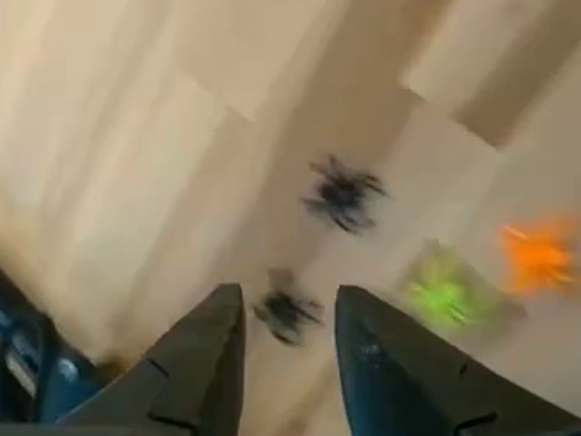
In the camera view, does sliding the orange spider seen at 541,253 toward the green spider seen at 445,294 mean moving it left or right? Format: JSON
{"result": "left"}

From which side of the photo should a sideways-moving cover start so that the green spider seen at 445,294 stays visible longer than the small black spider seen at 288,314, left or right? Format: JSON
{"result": "left"}

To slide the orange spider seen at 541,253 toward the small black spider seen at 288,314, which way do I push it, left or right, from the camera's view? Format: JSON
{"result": "left"}

